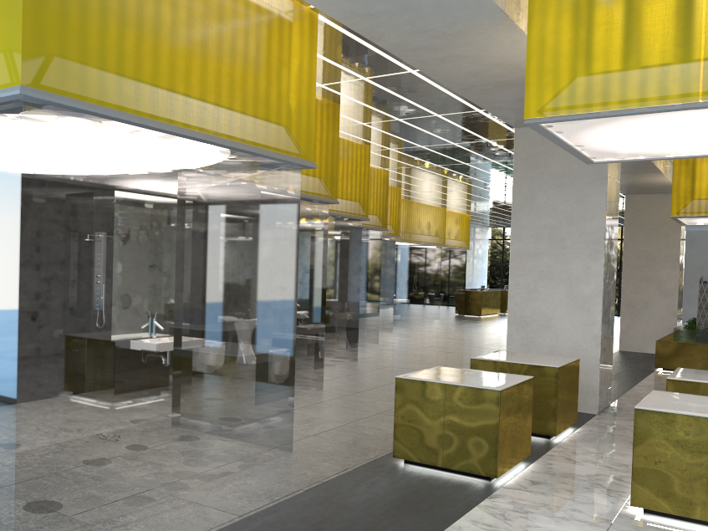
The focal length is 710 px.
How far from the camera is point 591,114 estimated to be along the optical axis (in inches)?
318

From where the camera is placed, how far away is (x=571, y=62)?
26.8 ft

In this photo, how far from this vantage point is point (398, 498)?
815cm

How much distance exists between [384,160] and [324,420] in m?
12.4

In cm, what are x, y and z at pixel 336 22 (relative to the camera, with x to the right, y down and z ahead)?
(-26, -334, 1016)

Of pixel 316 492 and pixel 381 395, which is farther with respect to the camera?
pixel 381 395

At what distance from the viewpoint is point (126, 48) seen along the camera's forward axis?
652 cm

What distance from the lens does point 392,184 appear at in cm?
2920

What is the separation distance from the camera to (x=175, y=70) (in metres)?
7.17

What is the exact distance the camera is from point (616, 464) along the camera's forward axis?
1065cm

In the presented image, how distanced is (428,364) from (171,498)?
1366cm

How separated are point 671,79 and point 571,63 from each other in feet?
2.98

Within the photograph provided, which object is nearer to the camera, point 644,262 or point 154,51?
point 154,51

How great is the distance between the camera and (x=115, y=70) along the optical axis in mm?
6398

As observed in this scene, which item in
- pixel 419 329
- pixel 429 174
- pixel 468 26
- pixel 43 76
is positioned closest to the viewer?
pixel 43 76

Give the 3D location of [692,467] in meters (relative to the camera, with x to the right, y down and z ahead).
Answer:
(3.30, 2.05, 8.19)

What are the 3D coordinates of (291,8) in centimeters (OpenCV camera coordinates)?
(-79, -325, 919)

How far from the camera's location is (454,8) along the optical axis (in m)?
8.28

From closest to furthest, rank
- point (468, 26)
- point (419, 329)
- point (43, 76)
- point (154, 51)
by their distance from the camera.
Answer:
point (43, 76), point (154, 51), point (468, 26), point (419, 329)

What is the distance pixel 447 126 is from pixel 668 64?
32.8 ft

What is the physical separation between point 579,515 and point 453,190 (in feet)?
77.9

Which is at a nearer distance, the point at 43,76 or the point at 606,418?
the point at 43,76

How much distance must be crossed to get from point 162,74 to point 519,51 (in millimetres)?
4997
